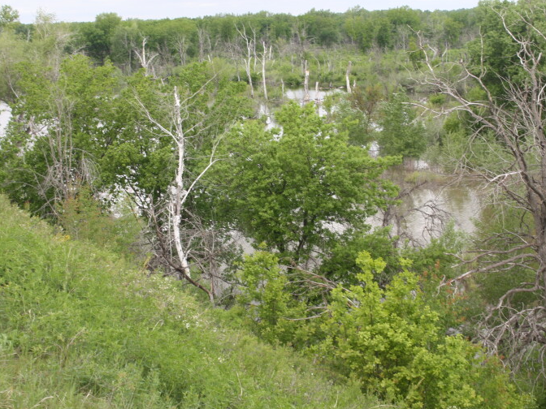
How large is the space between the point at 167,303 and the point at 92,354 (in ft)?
7.21

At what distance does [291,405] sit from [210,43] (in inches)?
2786

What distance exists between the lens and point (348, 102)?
4606cm

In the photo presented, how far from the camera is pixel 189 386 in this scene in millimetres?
5712

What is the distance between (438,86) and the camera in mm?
9940

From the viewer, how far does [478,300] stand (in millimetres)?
19090

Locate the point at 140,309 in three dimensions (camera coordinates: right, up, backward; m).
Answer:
(-1.60, -1.27, -7.08)

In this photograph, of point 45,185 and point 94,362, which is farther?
point 45,185

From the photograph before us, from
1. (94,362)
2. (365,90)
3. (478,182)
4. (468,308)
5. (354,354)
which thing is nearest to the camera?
(94,362)

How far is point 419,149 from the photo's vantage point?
34107 mm

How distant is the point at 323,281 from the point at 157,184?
9.38 meters

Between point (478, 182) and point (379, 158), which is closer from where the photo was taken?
point (478, 182)

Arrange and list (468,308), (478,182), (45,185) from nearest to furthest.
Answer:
(478,182), (468,308), (45,185)

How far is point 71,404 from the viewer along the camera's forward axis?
15.0ft

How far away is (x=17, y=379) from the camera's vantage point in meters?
4.65

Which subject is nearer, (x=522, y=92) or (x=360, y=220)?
(x=522, y=92)

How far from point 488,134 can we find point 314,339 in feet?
19.2

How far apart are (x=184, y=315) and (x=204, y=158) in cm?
1224

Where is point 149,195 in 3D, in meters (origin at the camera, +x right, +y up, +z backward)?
(-4.75, 0.36, -22.54)

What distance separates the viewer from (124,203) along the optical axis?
18.5m

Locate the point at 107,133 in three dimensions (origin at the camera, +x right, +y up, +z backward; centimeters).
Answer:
(-634, 273, -2259)

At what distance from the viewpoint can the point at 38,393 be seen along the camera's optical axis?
4.48 metres

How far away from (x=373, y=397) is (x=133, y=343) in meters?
3.49
